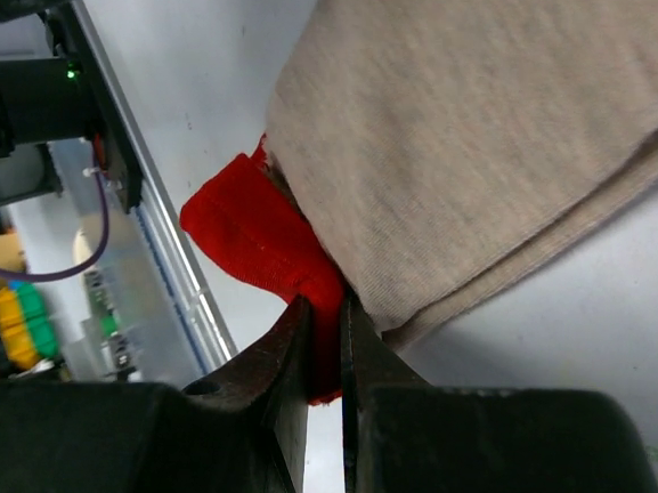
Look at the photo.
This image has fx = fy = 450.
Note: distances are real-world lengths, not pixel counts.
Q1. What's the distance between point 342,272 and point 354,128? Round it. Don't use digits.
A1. four centimetres

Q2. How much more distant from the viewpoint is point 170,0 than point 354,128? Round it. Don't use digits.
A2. ten centimetres

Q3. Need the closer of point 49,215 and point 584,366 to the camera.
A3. point 584,366

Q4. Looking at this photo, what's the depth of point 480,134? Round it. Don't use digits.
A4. nine centimetres

